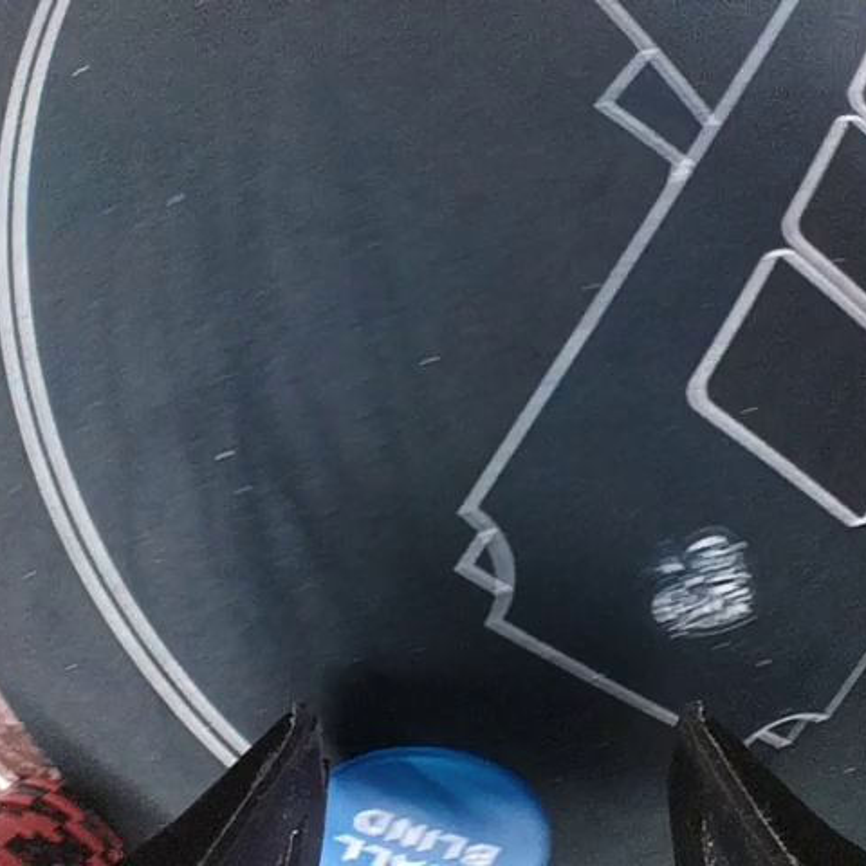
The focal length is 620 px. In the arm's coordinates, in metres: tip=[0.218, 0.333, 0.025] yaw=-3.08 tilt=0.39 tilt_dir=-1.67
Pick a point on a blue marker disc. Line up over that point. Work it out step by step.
Blue marker disc: at (406, 807)
Going straight down, the gripper lands at: (495, 721)
Error right in the image ≈ -0.017 m
Error up in the image ≈ -0.013 m
Image right, in the arm's axes = (cos(yaw), sin(yaw)) = (cos(-3.08), sin(-3.08)) = (-0.998, -0.062)
Image up, in the arm's axes = (-sin(yaw), cos(yaw)) = (0.062, -0.998)
Move = error right × image right + error up × image up = -0.017 × (-0.998, -0.062) + (-0.013) × (0.062, -0.998) = (0.016, 0.014) m
Goal = tip + move = (0.218, 0.333) + (0.016, 0.014) = (0.234, 0.347) m
Length of the move = √(0.016² + 0.014²) = 0.021 m
Lined up to begin with (within 0.02 m)? 0.021 ≥ 0.02, so no
